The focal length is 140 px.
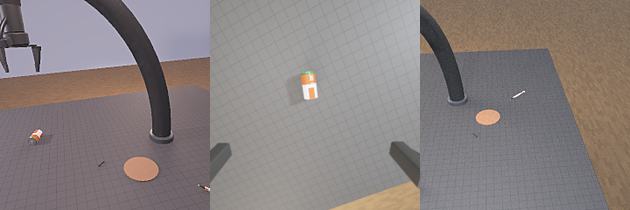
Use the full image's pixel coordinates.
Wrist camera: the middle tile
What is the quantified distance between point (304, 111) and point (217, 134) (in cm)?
25.3

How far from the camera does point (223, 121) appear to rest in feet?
1.224

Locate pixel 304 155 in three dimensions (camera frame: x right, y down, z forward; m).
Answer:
(-0.030, 0.142, 0.407)

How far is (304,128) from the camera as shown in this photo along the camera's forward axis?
15.21 inches

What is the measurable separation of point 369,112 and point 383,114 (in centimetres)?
3.5

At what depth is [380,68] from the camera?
353 millimetres

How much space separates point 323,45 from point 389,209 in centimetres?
163.5

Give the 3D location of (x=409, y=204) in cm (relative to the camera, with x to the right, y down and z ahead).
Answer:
(84.0, 89.5, 135.3)

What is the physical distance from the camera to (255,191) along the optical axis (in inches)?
17.11

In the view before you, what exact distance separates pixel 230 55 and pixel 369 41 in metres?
0.329

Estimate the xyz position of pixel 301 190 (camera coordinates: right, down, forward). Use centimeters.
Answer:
(-4.1, 26.1, 43.8)

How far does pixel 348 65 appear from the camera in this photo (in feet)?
1.142

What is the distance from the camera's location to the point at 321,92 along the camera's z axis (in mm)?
362

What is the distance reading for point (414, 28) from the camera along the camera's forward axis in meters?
0.333

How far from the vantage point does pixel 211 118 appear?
37.0 centimetres

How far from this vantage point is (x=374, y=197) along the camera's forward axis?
52.04 inches
